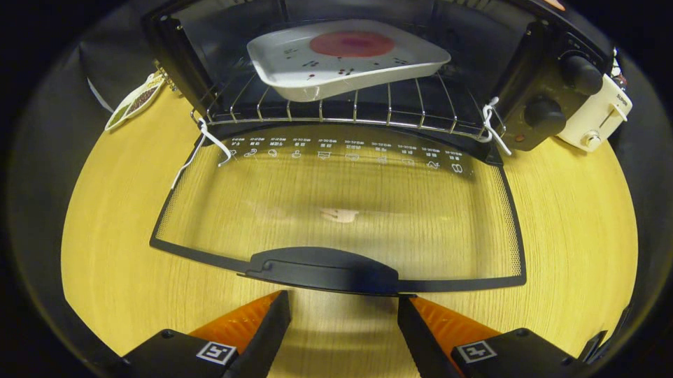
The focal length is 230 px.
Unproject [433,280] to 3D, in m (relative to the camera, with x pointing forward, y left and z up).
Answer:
(0.126, -0.063, -0.068)

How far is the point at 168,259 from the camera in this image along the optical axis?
140 mm

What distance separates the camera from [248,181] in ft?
0.554

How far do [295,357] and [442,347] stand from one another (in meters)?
0.104

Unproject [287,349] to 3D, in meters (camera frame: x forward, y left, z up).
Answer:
(0.114, 0.037, -0.126)

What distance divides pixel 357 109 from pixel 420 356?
19.3 cm

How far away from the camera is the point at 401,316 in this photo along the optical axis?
122 millimetres

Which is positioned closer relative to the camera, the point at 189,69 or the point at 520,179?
the point at 189,69

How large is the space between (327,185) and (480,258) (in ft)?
0.430

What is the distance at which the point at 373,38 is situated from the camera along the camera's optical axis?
181 millimetres

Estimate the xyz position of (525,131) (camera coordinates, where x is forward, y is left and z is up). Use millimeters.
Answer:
(139, -166, 63)

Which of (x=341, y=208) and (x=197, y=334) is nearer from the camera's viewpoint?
(x=197, y=334)

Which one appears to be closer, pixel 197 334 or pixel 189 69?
pixel 197 334

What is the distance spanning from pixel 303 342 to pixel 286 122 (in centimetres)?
19.8

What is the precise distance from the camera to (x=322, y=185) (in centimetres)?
16.6

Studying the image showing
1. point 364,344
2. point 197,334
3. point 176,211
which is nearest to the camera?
point 197,334

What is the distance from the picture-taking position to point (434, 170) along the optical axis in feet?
0.573

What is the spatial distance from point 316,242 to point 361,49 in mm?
196

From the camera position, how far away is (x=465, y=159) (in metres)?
0.184

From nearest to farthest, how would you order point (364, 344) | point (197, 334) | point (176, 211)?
1. point (197, 334)
2. point (364, 344)
3. point (176, 211)

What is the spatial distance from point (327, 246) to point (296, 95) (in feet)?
0.393

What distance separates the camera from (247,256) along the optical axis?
0.452 ft

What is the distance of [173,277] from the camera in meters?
0.133
